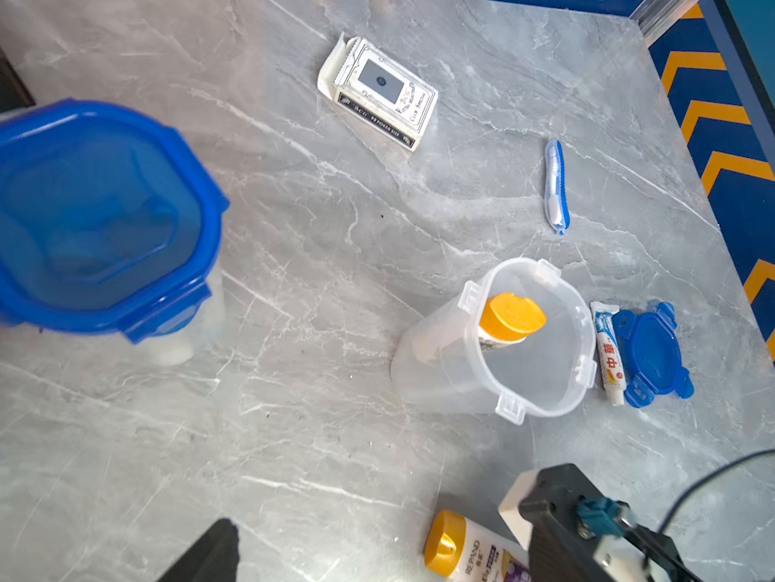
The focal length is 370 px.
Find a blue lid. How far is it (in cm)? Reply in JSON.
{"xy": [83, 204], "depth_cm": 13.6}
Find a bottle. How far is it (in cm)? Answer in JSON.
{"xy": [470, 555], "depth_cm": 28.0}
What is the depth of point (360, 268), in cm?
32.6
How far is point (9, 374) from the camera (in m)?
0.231
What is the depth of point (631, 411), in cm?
39.3
